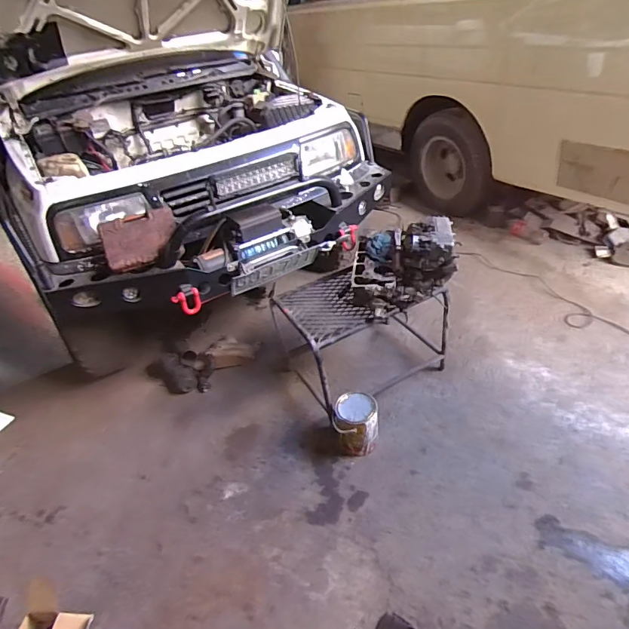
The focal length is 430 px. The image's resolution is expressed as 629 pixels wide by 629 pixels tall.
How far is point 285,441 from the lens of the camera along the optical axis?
1.864 m

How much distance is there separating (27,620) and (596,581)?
154.3 centimetres

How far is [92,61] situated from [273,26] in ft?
3.119

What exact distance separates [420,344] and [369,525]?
3.189 ft

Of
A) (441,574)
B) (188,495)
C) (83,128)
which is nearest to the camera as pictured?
(441,574)

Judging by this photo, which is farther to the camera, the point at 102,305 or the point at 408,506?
the point at 102,305

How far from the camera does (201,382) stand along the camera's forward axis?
2.244 metres

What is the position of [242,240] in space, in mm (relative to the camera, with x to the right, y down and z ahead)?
(-284, -290, 1711)

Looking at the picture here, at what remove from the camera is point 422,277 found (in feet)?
5.534

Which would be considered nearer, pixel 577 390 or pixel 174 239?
pixel 174 239

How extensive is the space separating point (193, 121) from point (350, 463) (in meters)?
2.090

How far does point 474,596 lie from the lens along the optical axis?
1.320 m

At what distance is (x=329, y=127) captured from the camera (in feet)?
6.676

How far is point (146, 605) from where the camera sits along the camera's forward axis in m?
1.442

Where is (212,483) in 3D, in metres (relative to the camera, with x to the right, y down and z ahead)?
(-0.423, 0.698, 1.797)

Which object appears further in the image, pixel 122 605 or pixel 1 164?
pixel 1 164

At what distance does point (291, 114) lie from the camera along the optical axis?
2124 millimetres

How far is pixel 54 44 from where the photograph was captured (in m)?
2.004

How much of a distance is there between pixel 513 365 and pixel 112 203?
191.9cm

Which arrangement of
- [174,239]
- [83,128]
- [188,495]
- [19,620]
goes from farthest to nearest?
[83,128] > [188,495] > [174,239] > [19,620]

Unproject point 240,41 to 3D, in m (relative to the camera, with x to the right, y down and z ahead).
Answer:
(-0.404, -1.498, 2.385)

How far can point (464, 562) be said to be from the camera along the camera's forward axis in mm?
1382

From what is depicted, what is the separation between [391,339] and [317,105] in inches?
49.90
